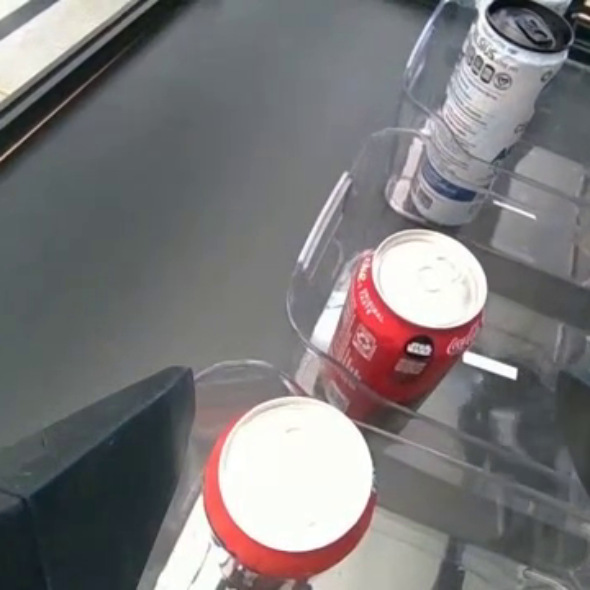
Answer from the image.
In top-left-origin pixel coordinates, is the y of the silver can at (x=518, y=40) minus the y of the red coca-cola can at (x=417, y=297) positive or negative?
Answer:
negative
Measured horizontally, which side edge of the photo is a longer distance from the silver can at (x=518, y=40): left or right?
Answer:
left
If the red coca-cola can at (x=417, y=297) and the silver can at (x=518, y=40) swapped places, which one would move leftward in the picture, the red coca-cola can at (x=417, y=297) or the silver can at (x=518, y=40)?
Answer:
the silver can
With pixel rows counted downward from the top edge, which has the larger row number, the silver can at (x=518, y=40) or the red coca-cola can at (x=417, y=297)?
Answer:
the red coca-cola can
